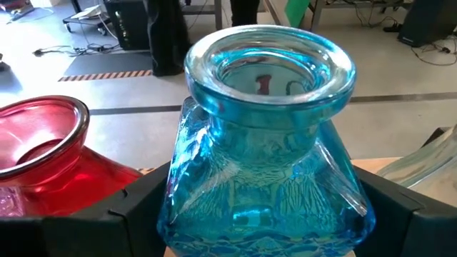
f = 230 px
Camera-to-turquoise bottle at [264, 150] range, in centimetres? 7.1 centimetres
